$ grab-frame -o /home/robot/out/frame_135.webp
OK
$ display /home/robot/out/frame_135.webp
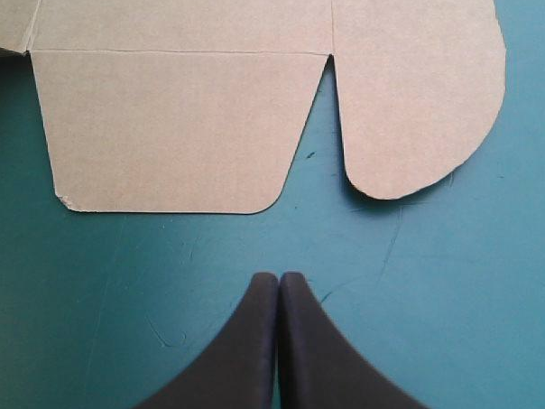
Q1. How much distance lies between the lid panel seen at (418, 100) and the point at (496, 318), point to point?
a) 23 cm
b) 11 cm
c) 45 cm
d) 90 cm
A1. b

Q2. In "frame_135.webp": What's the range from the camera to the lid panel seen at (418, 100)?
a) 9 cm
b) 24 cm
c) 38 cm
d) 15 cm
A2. b

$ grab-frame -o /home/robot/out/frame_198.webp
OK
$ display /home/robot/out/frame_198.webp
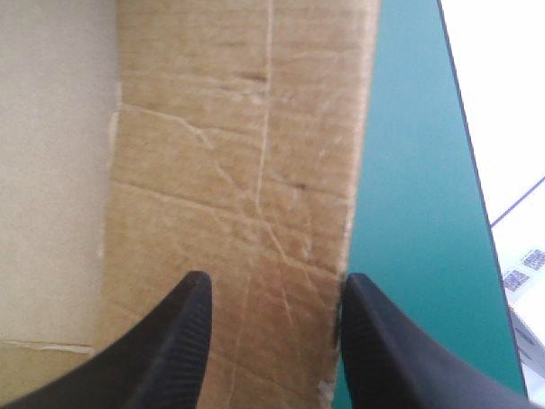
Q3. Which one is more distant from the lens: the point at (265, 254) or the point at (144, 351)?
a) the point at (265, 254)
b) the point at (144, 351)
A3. a

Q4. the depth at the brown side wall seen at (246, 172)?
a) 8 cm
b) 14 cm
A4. b

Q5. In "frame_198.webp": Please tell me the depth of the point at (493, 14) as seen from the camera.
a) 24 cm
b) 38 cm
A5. a

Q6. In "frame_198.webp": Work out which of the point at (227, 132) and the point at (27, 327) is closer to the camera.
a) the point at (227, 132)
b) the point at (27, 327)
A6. a

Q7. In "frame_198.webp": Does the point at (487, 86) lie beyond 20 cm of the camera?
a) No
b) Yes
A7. b

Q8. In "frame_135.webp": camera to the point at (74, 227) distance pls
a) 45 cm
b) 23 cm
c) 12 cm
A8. b

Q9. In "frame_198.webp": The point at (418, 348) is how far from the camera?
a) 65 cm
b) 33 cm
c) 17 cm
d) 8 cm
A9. d

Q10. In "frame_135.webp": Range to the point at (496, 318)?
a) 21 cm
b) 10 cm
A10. a

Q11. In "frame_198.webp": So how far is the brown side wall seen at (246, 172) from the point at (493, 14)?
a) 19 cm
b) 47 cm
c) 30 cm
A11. a

